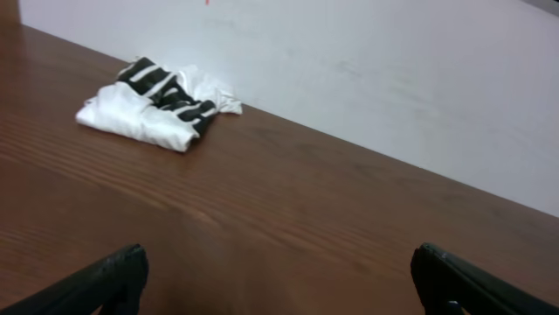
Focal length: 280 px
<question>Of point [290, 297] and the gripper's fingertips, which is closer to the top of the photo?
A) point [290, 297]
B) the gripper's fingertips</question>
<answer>B</answer>
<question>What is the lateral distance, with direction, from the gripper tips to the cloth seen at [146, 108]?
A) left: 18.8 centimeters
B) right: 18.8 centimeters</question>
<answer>A</answer>
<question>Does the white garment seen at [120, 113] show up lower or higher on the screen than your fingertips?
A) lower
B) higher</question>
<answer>B</answer>
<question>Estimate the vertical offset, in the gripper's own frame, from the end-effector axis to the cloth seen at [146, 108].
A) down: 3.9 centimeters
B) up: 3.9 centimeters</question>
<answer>A</answer>
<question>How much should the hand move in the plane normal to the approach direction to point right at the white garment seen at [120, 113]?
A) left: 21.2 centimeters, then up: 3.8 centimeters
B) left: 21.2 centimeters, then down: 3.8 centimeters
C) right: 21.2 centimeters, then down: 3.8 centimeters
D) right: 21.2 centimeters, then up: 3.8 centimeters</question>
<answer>B</answer>
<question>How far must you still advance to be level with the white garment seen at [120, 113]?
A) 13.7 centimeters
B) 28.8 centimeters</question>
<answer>B</answer>
